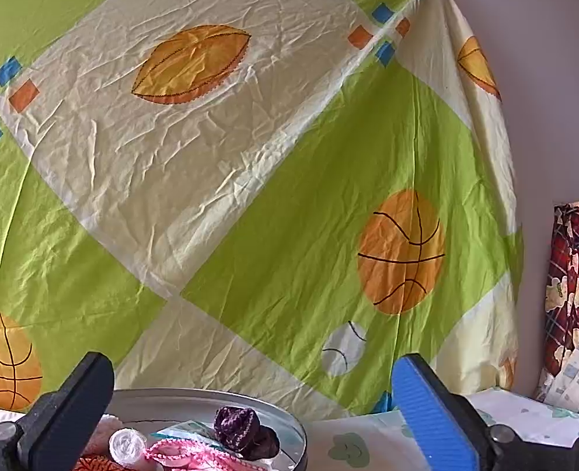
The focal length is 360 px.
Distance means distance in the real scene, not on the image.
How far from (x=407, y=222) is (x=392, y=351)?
0.17 meters

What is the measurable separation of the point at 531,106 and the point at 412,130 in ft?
1.11

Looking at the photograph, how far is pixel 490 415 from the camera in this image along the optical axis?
1.248 feet

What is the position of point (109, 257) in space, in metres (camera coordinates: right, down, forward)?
(-0.203, 0.024, 0.369)

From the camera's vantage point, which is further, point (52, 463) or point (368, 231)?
point (368, 231)

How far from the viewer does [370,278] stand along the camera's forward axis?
1.486 feet

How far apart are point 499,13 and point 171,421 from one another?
95.8 cm

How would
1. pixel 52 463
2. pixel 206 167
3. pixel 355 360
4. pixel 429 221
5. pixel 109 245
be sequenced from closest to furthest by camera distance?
pixel 52 463
pixel 109 245
pixel 206 167
pixel 355 360
pixel 429 221

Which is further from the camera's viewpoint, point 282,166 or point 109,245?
point 282,166

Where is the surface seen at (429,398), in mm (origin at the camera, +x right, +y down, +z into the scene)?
(39, 43, 85)

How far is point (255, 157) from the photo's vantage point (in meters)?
0.42

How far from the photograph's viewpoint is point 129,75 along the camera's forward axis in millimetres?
386

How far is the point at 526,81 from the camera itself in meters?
0.57

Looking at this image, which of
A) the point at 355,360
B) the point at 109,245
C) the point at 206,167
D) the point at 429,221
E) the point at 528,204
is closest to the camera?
the point at 109,245

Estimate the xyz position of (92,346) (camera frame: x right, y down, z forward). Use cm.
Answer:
(-23.2, 13.1, 36.5)

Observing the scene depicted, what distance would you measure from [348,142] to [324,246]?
0.14 meters

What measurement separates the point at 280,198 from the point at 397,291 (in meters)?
0.20

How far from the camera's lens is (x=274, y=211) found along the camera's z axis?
1.397 feet

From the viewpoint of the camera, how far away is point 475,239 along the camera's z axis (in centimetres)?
46.9

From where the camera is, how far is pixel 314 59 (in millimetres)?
450

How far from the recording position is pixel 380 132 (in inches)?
18.68

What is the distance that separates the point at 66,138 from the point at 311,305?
370 mm
